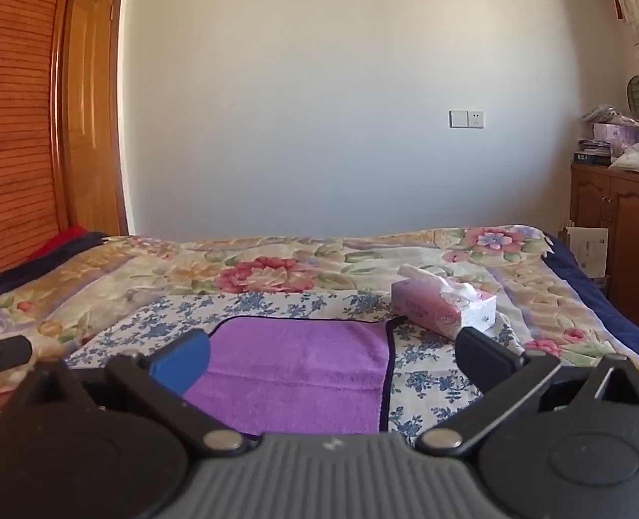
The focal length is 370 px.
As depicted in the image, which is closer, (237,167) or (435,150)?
(435,150)

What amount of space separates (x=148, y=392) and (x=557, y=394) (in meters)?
0.092

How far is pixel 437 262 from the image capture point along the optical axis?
2.943ft

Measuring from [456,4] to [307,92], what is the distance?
0.890m

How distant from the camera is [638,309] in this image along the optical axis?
998 mm

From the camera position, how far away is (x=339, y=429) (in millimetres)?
344

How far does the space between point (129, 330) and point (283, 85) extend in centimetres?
149.3

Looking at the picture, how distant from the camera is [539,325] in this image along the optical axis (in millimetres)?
545

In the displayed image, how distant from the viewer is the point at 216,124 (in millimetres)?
1808

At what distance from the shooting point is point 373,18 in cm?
152.5

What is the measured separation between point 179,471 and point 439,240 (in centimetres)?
103.9

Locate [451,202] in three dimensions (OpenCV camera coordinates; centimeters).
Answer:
(64.5, -27.8, 172.1)

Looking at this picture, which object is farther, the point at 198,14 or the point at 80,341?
the point at 198,14

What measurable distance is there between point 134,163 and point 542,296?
2.120 m

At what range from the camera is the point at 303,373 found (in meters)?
0.448

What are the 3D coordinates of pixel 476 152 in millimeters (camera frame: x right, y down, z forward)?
(756, -514, 1630)

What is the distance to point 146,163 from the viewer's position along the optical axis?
194.0cm

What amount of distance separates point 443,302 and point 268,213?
148.6 cm

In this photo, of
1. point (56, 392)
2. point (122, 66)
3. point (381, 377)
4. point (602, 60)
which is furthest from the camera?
point (122, 66)

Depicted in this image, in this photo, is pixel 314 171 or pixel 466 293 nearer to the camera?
pixel 466 293

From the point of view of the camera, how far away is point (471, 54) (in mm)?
1494

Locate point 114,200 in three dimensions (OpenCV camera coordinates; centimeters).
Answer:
(-118.6, -33.0, 189.9)

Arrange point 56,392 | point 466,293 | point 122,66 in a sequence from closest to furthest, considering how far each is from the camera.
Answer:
point 56,392 < point 466,293 < point 122,66
